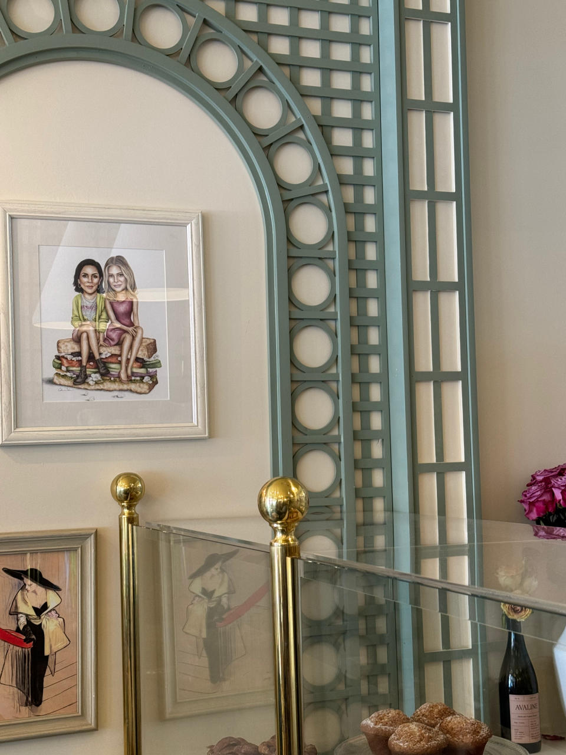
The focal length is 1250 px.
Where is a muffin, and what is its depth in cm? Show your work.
Pixel: (431, 714)
Edge pixels: (410, 717), (454, 711)
Apparent span = √((454 − 410)² + (717 − 711)²) = 44 px
Actual span ≈ 7.5 cm
Distance from the camera = focal length × actual span ÷ apparent span = 1250 × 7.5 ÷ 44 = 213.1 cm
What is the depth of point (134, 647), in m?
3.079
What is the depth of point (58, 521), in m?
3.124
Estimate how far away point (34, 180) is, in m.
3.161
